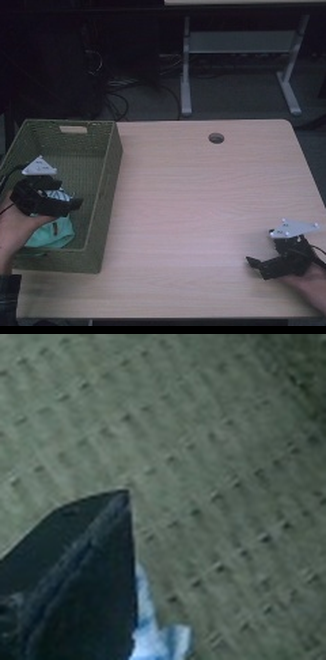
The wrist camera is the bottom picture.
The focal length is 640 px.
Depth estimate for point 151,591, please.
23.5 cm
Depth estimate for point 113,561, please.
9.1 cm
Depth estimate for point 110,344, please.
28.4 cm
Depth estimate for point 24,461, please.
26.7 cm
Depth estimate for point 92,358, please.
28.2 cm
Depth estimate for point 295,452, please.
24.4 cm
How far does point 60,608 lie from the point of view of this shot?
7.6 cm
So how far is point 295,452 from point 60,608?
18.2 cm
